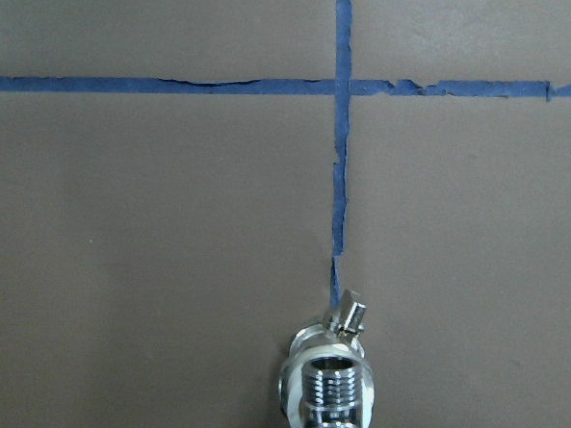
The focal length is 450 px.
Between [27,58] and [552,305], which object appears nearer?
[552,305]

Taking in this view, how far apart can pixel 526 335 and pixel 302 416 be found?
0.484 feet

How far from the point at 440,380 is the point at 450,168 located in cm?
12.9

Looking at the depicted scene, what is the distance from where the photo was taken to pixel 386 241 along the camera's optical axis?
0.893 ft

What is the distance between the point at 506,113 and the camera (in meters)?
0.271

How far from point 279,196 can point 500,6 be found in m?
0.181

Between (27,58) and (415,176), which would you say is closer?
(415,176)

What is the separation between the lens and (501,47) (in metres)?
0.273

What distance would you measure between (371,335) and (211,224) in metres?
0.120

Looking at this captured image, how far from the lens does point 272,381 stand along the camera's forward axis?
27.3cm

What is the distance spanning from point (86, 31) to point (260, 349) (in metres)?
0.233

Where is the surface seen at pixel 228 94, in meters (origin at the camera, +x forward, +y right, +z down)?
(0.283, -0.036, -0.076)

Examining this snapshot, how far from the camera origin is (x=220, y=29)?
28.6cm

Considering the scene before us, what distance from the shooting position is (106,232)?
0.285 m

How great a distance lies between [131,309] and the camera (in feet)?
0.923

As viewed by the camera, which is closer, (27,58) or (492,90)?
(492,90)

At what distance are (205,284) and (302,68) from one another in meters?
0.148

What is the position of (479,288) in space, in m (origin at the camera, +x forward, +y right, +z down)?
(0.267, 0.117, 0.045)

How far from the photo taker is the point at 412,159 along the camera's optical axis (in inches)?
10.76

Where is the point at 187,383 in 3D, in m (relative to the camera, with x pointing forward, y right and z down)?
(0.277, -0.061, 0.105)

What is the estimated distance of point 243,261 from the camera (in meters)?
0.278
